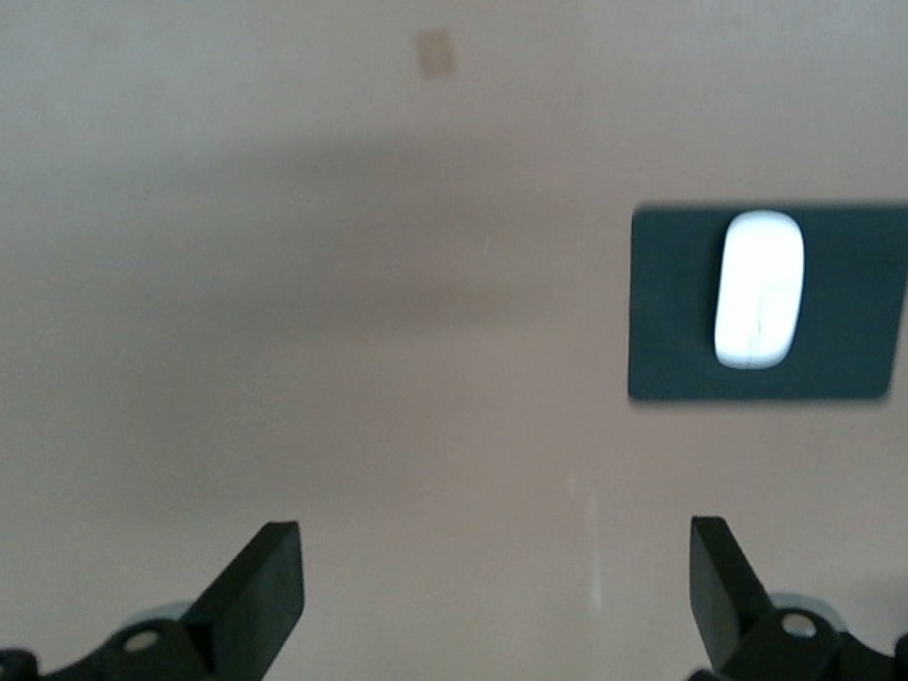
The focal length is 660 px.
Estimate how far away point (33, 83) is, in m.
0.456
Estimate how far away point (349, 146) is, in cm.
46.4
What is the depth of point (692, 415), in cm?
52.4
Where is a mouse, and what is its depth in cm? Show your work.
Position in the image: (759, 295)
Edge pixels: (751, 368), (768, 211)
Apparent size = sqrt((768 - 751)**2 + (368 - 211)**2) = 158 px
True size ~ 12.3 cm
Depth = focal length * true size / apparent size = 660 * 12.3 / 158 = 51.4 cm
